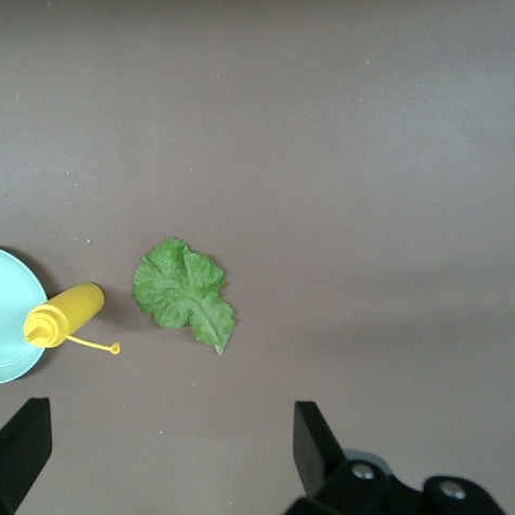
Q: Which would be closer to the fingertips, the yellow squeeze bottle seen at (52,324) or the leaf seen at (177,281)?
A: the yellow squeeze bottle
